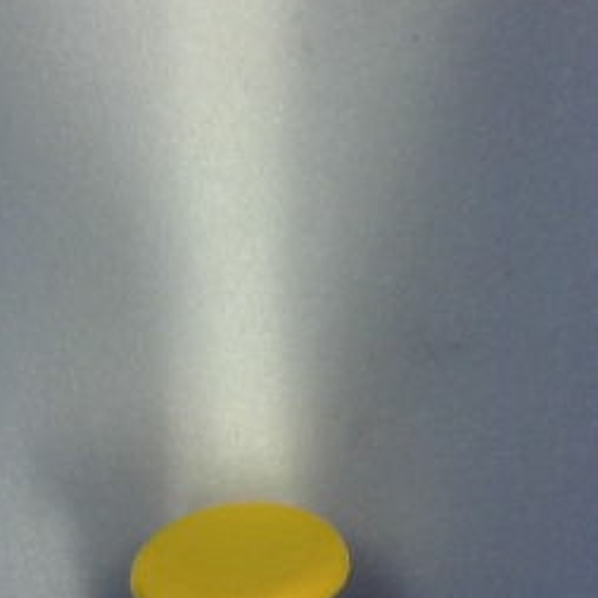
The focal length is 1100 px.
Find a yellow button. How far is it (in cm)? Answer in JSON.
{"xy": [236, 573], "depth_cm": 19.5}
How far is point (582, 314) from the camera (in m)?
0.21
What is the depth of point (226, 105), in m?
0.20
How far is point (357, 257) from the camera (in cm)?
20.7
